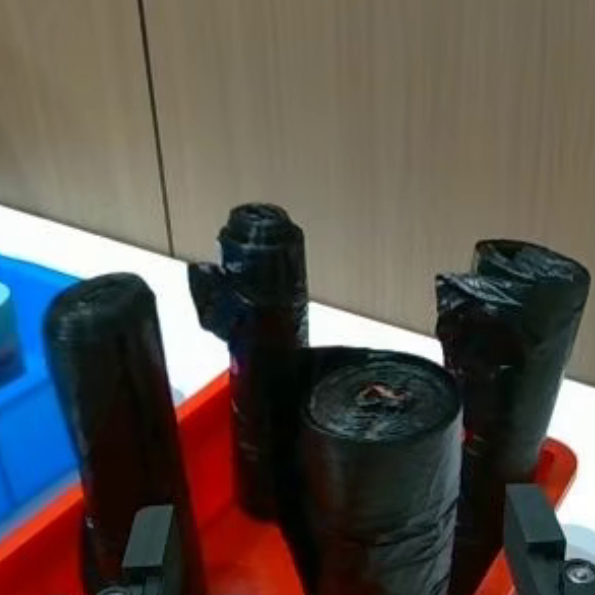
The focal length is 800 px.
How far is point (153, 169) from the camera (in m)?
0.685
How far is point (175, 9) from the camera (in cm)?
60.4
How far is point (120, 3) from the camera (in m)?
0.633
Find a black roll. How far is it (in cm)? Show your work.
Pixel: (104, 348)
Endpoints: (79, 470), (181, 453)
Apparent span = √((181 − 79)² + (470 − 453)²) = 103 px
True span ≈ 3.9 cm
Distance from the camera = focal length × true span ÷ apparent span = 800 × 3.9 ÷ 103 = 30.3 cm
